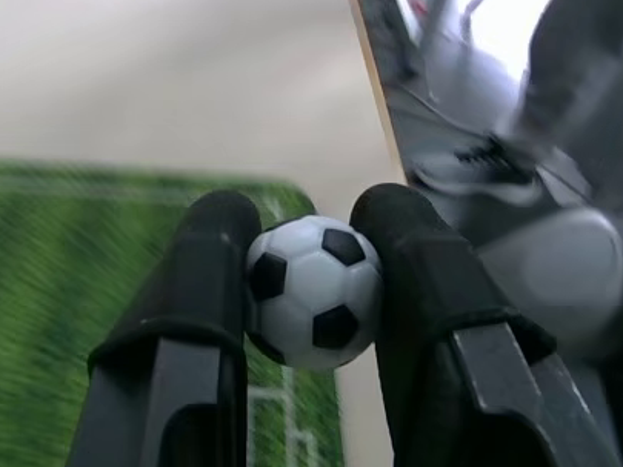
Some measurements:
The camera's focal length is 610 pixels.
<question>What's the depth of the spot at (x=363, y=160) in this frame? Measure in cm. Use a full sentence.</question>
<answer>From where the picture was taken, the spot at (x=363, y=160) is about 22.9 cm away.</answer>
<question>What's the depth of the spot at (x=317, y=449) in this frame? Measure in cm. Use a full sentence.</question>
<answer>From where the picture was taken, the spot at (x=317, y=449) is about 14.9 cm away.</answer>
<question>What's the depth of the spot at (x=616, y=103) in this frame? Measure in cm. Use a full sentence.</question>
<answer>From where the picture was taken, the spot at (x=616, y=103) is about 101.3 cm away.</answer>
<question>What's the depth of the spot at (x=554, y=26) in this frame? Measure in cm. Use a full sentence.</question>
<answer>From where the picture was taken, the spot at (x=554, y=26) is about 101.9 cm away.</answer>
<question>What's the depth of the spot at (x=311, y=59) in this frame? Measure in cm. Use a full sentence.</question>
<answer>From where the picture was taken, the spot at (x=311, y=59) is about 27.3 cm away.</answer>
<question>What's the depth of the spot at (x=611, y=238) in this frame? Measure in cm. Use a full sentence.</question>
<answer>From where the picture was taken, the spot at (x=611, y=238) is about 36.7 cm away.</answer>
